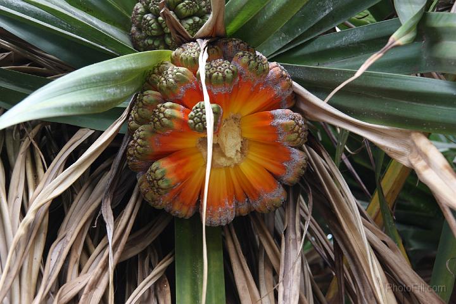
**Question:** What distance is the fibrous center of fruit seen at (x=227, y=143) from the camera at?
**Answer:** roughly 77.8 centimeters

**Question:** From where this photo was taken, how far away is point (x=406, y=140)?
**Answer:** roughly 74.1 centimeters

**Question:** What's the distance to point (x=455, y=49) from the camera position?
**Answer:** roughly 75.0 centimeters

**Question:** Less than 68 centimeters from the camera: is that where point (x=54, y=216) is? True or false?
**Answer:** false

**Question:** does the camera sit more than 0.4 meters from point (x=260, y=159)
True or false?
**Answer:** true

